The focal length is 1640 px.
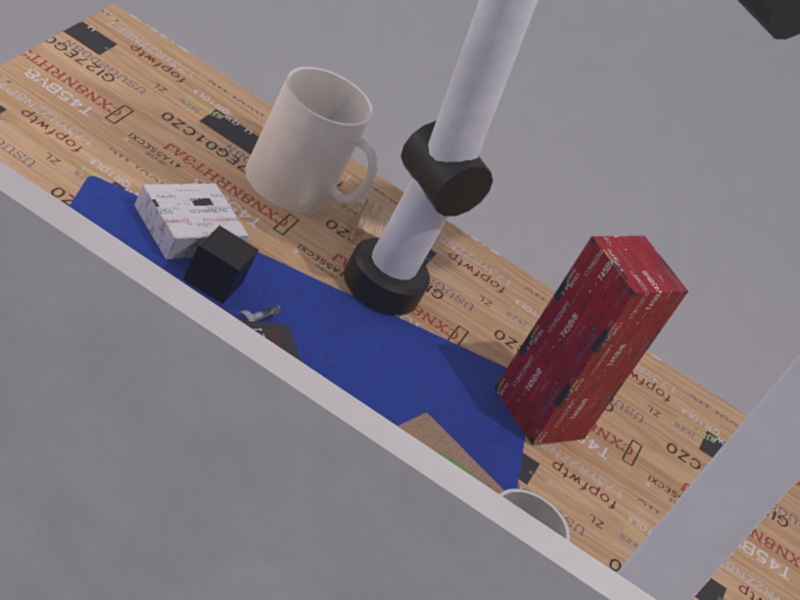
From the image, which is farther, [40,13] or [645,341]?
[40,13]

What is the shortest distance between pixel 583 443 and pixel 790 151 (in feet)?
9.474

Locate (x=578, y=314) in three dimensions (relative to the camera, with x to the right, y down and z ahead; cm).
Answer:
(16.0, 1.3, 146.8)

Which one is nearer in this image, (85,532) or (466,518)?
(466,518)

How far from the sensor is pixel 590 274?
1.454 meters

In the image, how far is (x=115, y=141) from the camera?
160.5cm

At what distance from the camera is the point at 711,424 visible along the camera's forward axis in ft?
5.495

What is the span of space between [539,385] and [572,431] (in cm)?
6.3

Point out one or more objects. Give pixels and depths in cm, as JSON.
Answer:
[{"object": "box", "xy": [185, 216], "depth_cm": 151.6}]

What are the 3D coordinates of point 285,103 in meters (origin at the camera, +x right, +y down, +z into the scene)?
(-0.111, -0.191, 1.592)

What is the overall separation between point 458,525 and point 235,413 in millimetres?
128

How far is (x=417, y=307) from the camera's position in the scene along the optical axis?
1.611 metres

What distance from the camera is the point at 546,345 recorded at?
1.504m

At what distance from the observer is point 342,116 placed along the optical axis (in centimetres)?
166.4

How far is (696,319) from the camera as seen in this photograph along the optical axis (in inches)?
136.10

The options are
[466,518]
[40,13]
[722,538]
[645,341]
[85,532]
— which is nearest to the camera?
[466,518]

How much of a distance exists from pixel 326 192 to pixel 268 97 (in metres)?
1.790

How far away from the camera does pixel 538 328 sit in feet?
4.959
